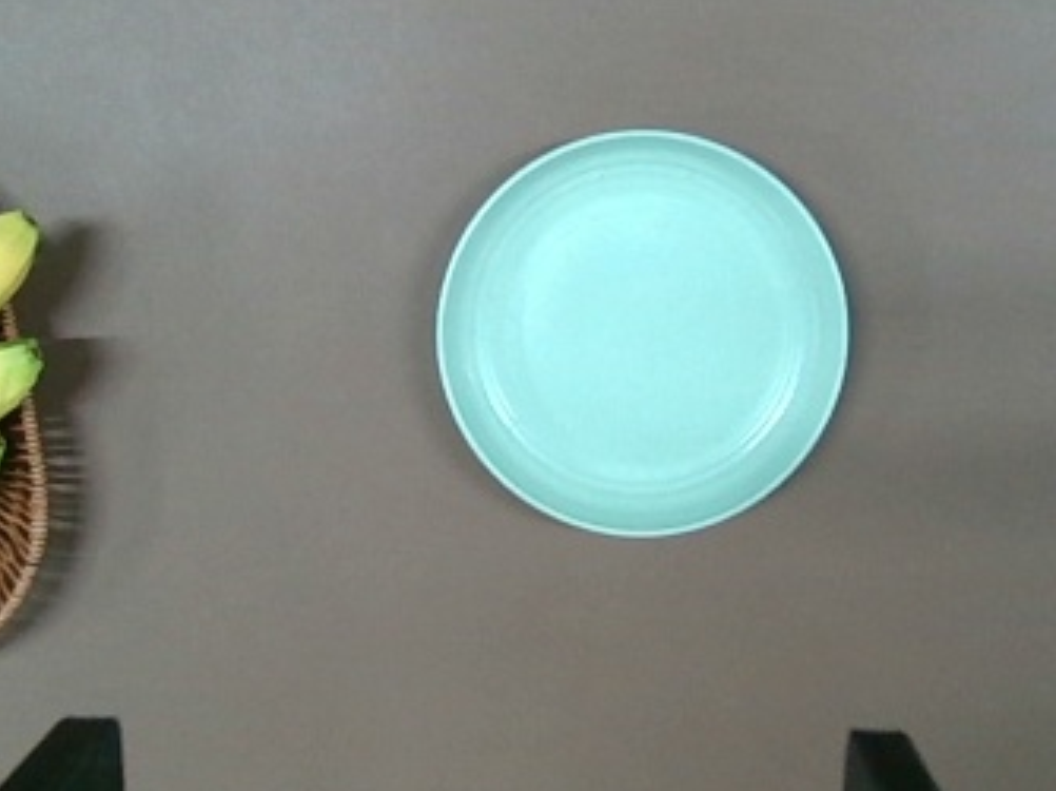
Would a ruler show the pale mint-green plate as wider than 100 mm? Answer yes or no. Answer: yes
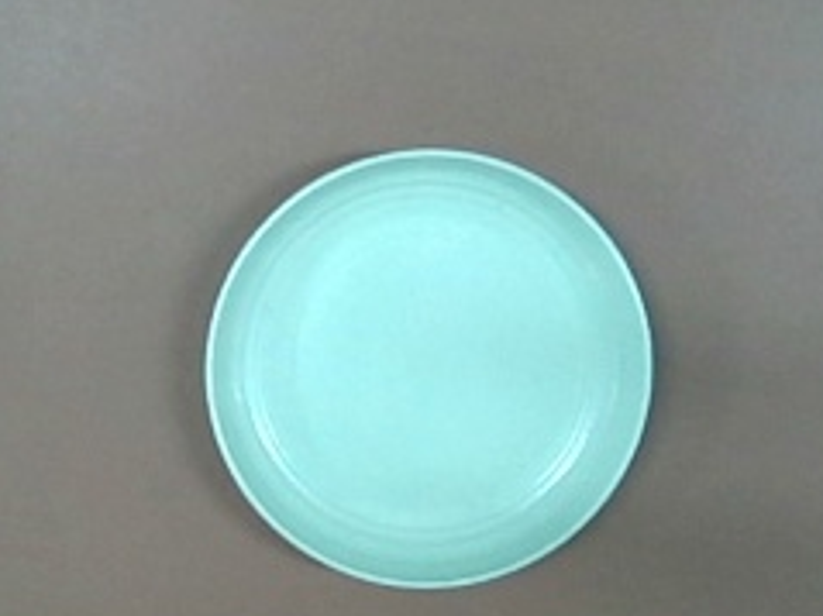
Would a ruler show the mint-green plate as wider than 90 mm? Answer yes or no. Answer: yes
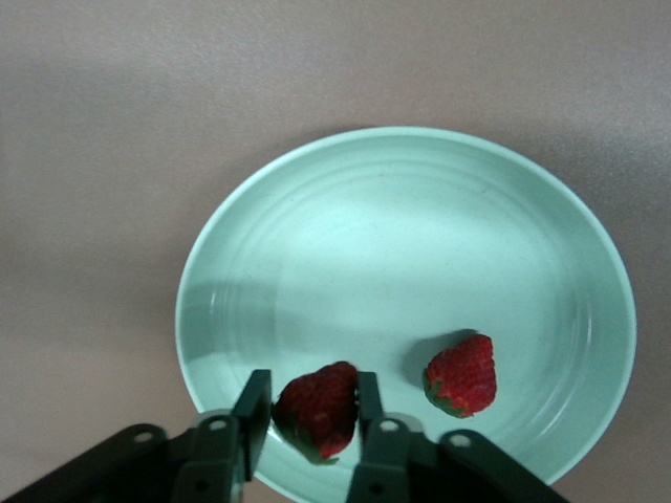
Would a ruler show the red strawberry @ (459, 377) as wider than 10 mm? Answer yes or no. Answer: yes
